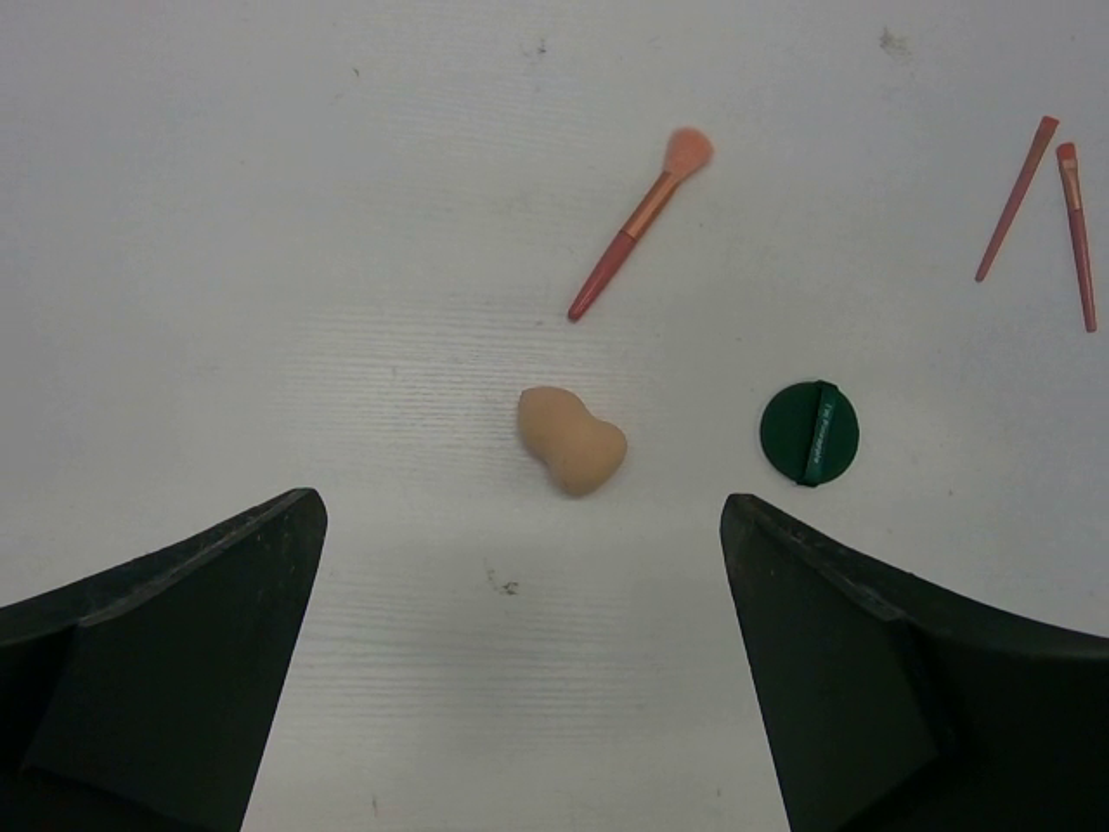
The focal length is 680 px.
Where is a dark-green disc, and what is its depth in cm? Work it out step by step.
Pixel: (808, 430)
Endpoints: (809, 382), (809, 486)
Span in pixels = 486 - 382 = 104 px
Real span ~ 5.2 cm
Depth = focal length * real span / span in pixels = 680 * 5.2 / 104 = 34.0 cm
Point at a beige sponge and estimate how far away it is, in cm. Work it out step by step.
Pixel: (572, 439)
Endpoints: (519, 405), (611, 476)
Span in pixels = sqrt((611 - 519)**2 + (476 - 405)**2) = 116 px
Real span ~ 5.3 cm
Depth = focal length * real span / span in pixels = 680 * 5.3 / 116 = 31.1 cm
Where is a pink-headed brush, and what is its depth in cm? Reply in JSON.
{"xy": [636, 226], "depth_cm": 33.6}
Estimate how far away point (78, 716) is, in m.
0.073
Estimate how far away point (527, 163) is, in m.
0.342
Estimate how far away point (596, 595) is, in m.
0.328
